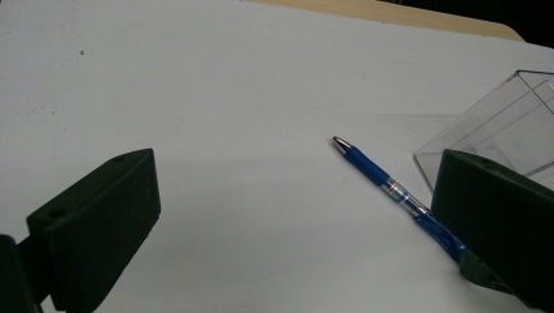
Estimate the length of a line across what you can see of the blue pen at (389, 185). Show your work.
Physical size ≈ 12.8 cm
Edge pixels: (336, 136), (460, 252)
Size in pixels = √((460 − 336)² + (252 − 136)²) = 170 px
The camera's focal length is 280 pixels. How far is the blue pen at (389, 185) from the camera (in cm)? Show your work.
Distance from the camera = focal length × physical size ÷ size in pixels = 280 × 12.8 ÷ 170 = 21.1 cm
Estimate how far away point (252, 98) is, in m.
0.245
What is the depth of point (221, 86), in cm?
24.2
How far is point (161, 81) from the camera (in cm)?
22.7
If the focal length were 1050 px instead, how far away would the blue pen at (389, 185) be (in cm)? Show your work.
Distance from the camera = focal length × physical size ÷ size in pixels = 1050 × 12.8 ÷ 170 = 79.1 cm
